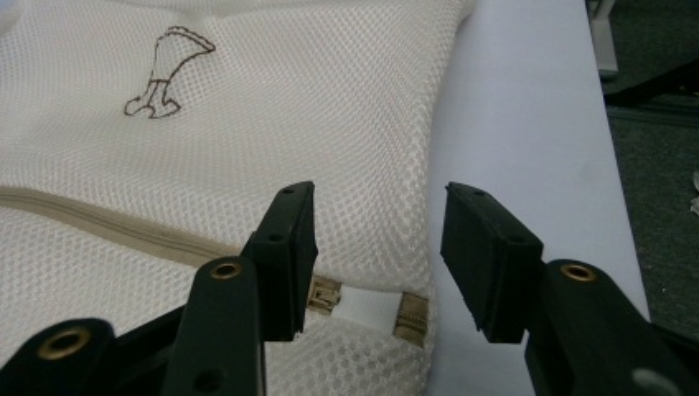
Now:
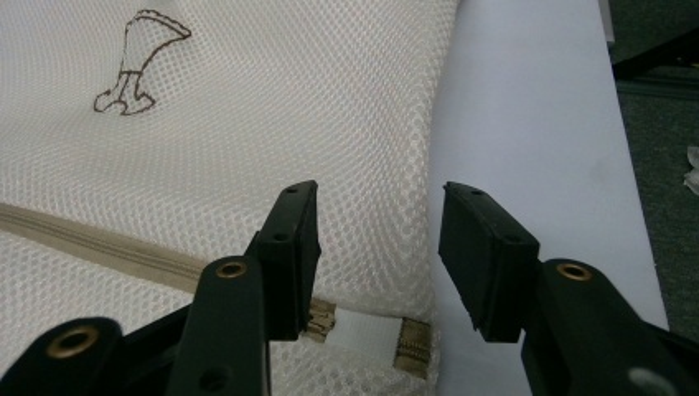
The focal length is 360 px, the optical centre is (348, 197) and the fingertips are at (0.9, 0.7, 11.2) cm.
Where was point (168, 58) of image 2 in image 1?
[194, 69]
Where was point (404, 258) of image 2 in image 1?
[404, 238]
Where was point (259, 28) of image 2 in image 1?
[277, 44]
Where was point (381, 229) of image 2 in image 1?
[384, 215]
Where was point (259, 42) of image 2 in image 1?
[277, 55]
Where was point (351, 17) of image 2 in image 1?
[362, 34]
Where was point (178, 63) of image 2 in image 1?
[203, 73]
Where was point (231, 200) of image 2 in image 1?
[249, 190]
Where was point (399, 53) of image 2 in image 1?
[404, 64]
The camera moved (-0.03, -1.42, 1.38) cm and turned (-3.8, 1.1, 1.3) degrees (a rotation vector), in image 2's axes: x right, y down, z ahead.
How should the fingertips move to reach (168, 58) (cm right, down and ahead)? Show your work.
Same point in image 1: (194, 69)
Lens distortion: small
Corrected for the turn = (194, 69) rotated by (3.8, -1.1, -1.3) degrees = (178, 44)
Shift in y = 44 − 58 = -14 px
Pixels from centre = 44 − 197 = -153 px
Depth = (focal length × move down − pixels from centre × move ahead) / shift = (360 × (-1.42) − (-153) × 1.38) / (-14) = (-511.2 − (-211.14)) / (-14) = -300.06 / (-14) = 21.4 cm
Right of the camera = (x − centre x) × depth / focal length = (168 − 348) × 21.4 / 360 = -10.7 cm
Down from the camera = (y − centre y) × depth / focal length = (58 − 197) × 21.4 / 360 = -8.3 cm
Offset = (right, down, depth) − fingertips = (-10.7, -8.3, 21.4) − (0.9, 0.7, 11.2) = (-11.6, -9.0, 10.2) cm
Between the fingers? no
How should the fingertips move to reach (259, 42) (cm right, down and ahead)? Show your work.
Same point in image 1: (277, 55)
Lens distortion: small
Corrected for the turn = (277, 55) rotated by (3.8, -1.1, -1.3) degrees = (264, 28)
Shift in y = 28 − 42 = -14 px
Pixels from centre = 28 − 197 = -169 px
Depth = (focal length × move down − pixels from centre × move ahead) / shift = (360 × (-1.42) − (-169) × 1.38) / (-14) = (-511.2 − (-233.22)) / (-14) = -277.98 / (-14) = 19.9 cm
Right of the camera ≈ -5.0 cm
Down from the camera ≈ -8.7 cm
Offset = (right, down, depth) − fingertips = (-5.0, -8.7, 19.9) − (0.9, 0.7, 11.2) = (-5.9, -9.4, 8.7) cm
Between the fingers? no
